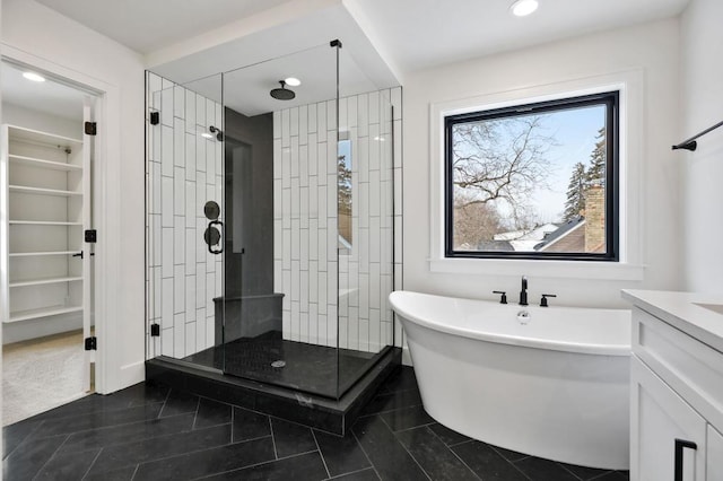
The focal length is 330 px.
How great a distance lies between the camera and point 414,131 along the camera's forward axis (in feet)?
9.17

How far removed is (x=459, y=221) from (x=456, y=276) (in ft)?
1.55

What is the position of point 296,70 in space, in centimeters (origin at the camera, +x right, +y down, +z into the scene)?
(-45, -119, 231)

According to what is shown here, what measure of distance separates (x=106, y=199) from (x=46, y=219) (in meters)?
2.23

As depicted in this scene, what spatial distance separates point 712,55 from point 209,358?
12.3 ft

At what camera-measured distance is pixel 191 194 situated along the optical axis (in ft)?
9.12

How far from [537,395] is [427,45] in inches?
92.7

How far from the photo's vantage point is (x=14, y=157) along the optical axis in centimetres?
324

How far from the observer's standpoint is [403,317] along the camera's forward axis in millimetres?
2018

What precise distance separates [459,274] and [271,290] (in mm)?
1502

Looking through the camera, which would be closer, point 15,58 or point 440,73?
point 15,58

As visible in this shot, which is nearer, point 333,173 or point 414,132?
point 333,173

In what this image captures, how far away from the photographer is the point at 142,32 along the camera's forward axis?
7.52 ft

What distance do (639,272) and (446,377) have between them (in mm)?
1498

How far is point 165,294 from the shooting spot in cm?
271

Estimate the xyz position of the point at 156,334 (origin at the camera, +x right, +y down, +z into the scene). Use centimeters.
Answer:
(-164, 76, 264)

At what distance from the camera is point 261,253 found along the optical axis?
100 inches

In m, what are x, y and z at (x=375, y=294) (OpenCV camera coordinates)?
(0.12, 0.44, 2.71)

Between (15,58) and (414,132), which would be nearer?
(15,58)

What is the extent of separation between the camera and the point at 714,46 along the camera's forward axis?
176cm

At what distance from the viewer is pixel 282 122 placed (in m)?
2.57
